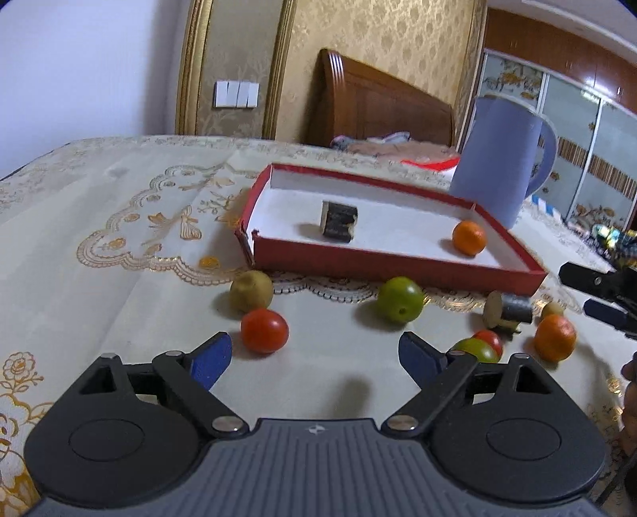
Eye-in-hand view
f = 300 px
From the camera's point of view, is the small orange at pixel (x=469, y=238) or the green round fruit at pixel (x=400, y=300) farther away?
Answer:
the small orange
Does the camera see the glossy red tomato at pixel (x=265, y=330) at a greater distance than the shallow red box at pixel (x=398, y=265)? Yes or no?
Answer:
no
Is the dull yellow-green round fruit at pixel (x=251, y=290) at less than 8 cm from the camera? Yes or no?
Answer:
no
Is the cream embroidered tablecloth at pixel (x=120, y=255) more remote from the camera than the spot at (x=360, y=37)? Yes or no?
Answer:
no
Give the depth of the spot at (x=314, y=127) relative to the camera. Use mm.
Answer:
about 1253 mm
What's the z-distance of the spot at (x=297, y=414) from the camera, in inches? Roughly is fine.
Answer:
about 6 in
